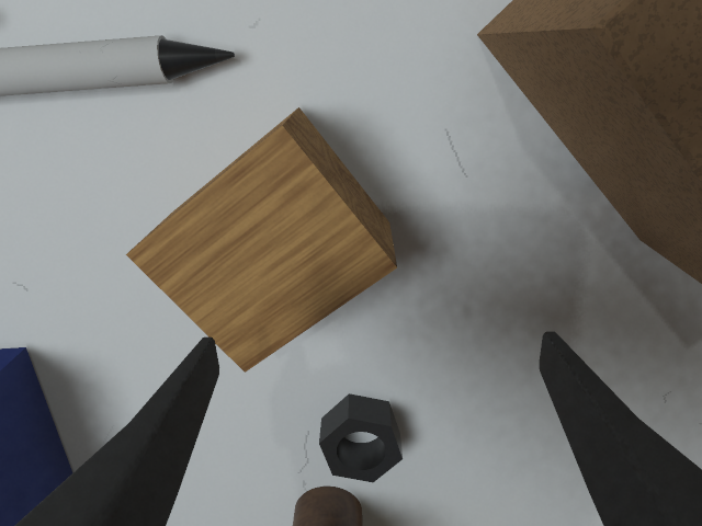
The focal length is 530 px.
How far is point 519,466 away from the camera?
200mm

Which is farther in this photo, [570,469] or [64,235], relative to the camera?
[570,469]

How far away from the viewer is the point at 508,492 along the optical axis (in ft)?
0.67

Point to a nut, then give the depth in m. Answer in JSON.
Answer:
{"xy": [360, 454], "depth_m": 0.191}

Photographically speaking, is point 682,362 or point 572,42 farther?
point 682,362

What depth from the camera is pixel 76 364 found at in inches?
7.26

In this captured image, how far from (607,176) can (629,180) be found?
0.059ft

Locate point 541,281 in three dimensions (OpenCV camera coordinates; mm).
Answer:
(61, 6, 169)

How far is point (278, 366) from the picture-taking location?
184 millimetres

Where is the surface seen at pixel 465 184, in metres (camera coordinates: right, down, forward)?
(0.034, -0.024, 0.157)

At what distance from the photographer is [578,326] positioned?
0.18 m

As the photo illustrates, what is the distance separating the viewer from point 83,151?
0.509 feet

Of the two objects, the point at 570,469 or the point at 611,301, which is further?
the point at 570,469

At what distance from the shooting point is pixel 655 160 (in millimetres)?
90

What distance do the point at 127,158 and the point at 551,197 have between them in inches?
5.01

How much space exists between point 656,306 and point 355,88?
0.394ft

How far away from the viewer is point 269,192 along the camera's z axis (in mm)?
123

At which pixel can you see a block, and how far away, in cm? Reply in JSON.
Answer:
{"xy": [270, 244], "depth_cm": 12.8}

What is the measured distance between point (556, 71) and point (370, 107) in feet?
0.19
